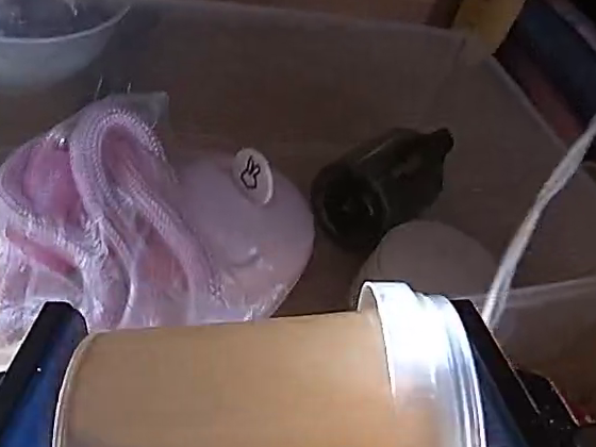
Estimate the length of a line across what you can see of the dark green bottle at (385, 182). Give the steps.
Actual span ≈ 4.0 cm
Edge pixels: (358, 146), (414, 219)
Span in the image = √((414 - 358)² + (219 - 146)²) = 92 px
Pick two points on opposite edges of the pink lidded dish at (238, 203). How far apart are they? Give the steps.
Actual span ≈ 5.9 cm
Edge pixels: (217, 151), (287, 296)
Span in the image = √((287 - 217)² + (296 - 151)²) = 161 px
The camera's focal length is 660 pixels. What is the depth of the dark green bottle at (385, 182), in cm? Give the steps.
Distance = focal length × actual span / span in the image = 660 × 4.0 / 92 = 28.7 cm
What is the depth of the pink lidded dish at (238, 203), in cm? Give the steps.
Distance = focal length × actual span / span in the image = 660 × 5.9 / 161 = 24.2 cm
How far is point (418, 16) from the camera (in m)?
0.479
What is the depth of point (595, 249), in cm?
24.5
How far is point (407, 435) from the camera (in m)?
0.085
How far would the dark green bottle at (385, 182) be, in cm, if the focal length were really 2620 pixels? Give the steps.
Distance = focal length × actual span / span in the image = 2620 × 4.0 / 92 = 113.9 cm
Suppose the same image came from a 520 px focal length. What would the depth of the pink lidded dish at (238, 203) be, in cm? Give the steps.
Distance = focal length × actual span / span in the image = 520 × 5.9 / 161 = 19.1 cm
